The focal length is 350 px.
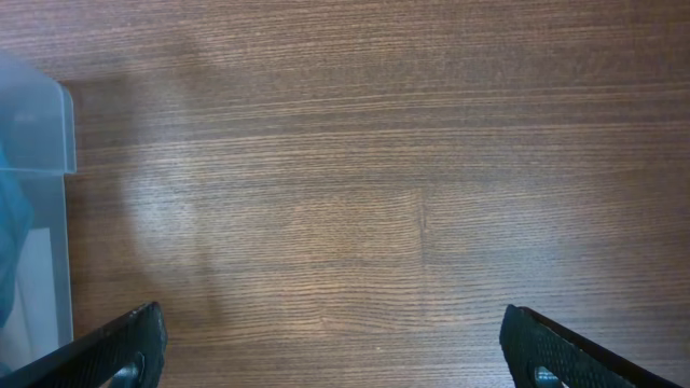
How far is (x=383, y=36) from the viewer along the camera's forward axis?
0.263 metres

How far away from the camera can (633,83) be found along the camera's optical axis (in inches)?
10.16

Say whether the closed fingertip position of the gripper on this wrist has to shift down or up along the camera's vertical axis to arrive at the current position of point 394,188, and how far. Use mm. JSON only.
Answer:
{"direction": "up", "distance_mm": 38}

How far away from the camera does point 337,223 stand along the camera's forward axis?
0.256 m

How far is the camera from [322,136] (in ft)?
0.852

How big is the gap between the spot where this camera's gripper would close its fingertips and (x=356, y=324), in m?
0.169

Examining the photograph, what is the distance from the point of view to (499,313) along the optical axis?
25.1cm

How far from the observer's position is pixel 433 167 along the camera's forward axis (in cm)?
25.7

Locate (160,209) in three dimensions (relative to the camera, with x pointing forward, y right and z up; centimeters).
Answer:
(25.8, -13.5, -1.3)

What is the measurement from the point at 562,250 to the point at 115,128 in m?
0.343

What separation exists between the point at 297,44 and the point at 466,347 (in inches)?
10.06

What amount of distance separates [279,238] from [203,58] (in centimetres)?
14.8

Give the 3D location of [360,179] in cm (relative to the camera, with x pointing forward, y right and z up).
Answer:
(25.7, 1.4, 1.0)

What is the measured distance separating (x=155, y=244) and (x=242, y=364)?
0.356ft

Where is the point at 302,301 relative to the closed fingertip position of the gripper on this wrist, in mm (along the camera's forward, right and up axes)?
(159, -28, -44)

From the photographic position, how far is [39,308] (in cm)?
23.6

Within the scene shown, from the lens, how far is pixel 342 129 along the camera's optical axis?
260mm

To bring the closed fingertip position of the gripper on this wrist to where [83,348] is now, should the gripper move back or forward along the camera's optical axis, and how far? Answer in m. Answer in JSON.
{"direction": "back", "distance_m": 0.030}

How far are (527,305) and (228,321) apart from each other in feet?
0.714

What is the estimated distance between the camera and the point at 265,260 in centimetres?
25.6

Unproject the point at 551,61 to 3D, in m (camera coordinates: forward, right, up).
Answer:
(0.260, 0.157, 0.098)

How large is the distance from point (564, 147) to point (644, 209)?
73 millimetres
